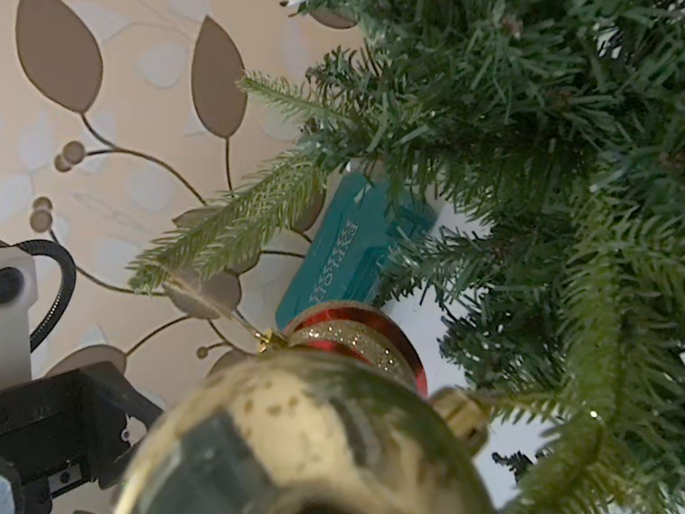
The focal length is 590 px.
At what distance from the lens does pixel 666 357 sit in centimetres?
17.0

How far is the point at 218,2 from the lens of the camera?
78.6 centimetres

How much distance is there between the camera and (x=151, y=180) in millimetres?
784

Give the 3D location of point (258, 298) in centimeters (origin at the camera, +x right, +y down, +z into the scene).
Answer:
(-13.1, 5.7, 89.2)

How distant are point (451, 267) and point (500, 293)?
0.045m

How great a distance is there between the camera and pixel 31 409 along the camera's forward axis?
1.087 ft

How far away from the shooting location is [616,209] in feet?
0.635

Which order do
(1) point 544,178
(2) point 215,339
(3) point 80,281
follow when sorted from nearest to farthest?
1. (1) point 544,178
2. (3) point 80,281
3. (2) point 215,339

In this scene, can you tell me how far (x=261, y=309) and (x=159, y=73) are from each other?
0.354m

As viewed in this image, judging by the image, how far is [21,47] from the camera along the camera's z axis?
0.684m

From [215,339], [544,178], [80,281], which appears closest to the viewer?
[544,178]

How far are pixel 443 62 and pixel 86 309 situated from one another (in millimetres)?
709

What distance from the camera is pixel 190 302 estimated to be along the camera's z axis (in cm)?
84.4

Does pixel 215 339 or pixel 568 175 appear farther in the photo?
pixel 215 339

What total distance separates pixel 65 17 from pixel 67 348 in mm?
404

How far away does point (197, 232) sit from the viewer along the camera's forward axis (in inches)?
9.25

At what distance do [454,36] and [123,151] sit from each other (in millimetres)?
673

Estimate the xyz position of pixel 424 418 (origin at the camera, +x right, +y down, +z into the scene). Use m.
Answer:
(0.011, 0.022, 0.088)

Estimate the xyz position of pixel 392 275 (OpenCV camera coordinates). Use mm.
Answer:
(23, 8, 291)

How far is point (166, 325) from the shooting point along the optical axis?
32.79 inches

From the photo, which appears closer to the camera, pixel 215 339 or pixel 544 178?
pixel 544 178

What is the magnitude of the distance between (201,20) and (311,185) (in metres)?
0.642
